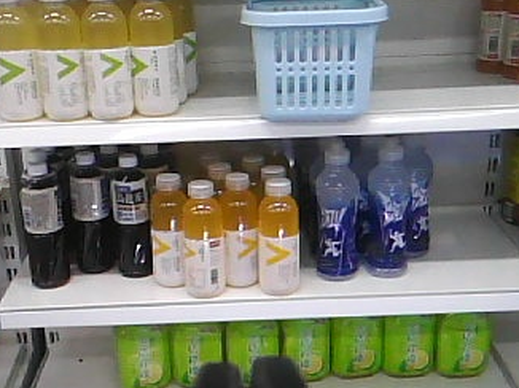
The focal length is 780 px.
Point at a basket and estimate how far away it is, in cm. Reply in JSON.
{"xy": [309, 67], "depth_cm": 106.2}
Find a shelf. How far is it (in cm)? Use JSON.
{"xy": [452, 110], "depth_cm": 113.4}
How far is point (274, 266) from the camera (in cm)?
122.4
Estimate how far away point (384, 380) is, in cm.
145.8
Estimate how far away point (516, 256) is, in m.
1.355
